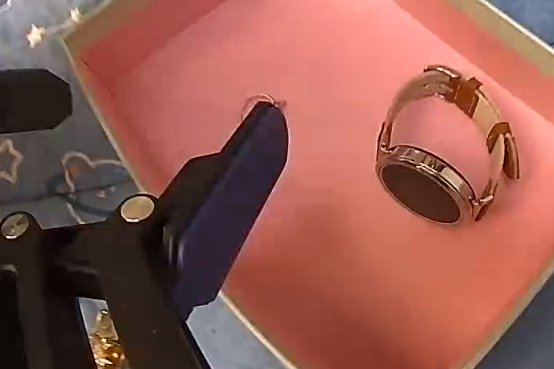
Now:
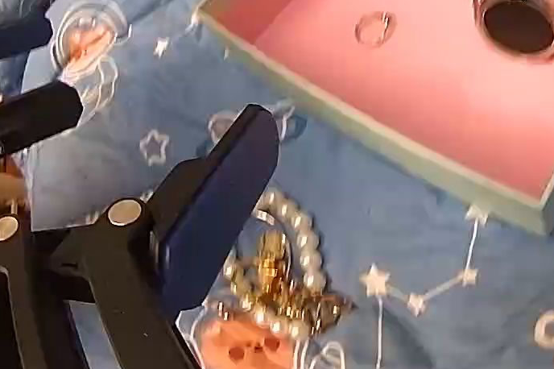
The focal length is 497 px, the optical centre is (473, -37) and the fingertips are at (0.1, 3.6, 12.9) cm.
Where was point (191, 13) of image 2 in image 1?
[72, 7]
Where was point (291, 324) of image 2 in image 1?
out of view
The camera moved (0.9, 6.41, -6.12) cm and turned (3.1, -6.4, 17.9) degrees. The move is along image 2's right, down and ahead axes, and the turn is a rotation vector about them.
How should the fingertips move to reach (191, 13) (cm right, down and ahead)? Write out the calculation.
Same point in image 1: (72, 7)
Lens distortion: too large to triangulate
Depth by eye ≈ 28.5 cm
Right of the camera ≈ -18.4 cm
Down from the camera ≈ 3.2 cm
Offset = (right, down, depth) - fingertips = (-18.4, 3.2, 28.5) - (0.1, 3.6, 12.9) = (-18.5, -0.4, 15.6) cm
Between the fingers? no
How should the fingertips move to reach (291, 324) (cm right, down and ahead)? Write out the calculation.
Same point in image 1: out of view, so can't triangulate
Depth by eye ≈ 15.3 cm
Right of the camera ≈ -7.4 cm
Down from the camera ≈ 14.7 cm
Offset = (right, down, depth) - fingertips = (-7.4, 14.7, 15.3) - (0.1, 3.6, 12.9) = (-7.5, 11.1, 2.4) cm
Between the fingers? no
